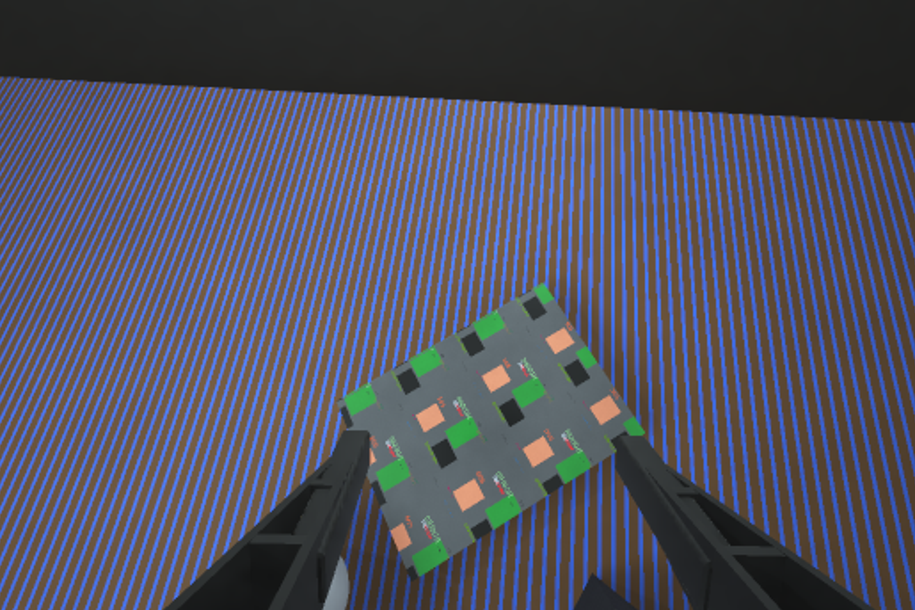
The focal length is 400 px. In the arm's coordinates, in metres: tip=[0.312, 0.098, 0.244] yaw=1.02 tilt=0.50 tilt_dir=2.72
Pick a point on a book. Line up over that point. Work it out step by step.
Book: pixel (484, 427)
Spot straight below the gripper: (486, 420)
Offset right in the image ≈ -0.002 m
Offset up in the image ≈ -0.005 m
Image right, in the arm's axes = (cos(yaw), sin(yaw)) = (cos(1.02), sin(1.02)) = (0.523, 0.852)
Image up, in the arm's axes = (-sin(yaw), cos(yaw)) = (-0.852, 0.523)
Move = offset right × image right + offset up × image up = -0.002 × (0.523, 0.852) + (-0.005) × (-0.852, 0.523) = (0.003, -0.004) m
Target = tip + move = (0.312, 0.098) + (0.003, -0.004) = (0.315, 0.094) m
Distance to move = √(0.003² + (-0.004)²) = 0.005 m
Already lined up (within 0.02 m)? 0.005 < 0.02, so yes
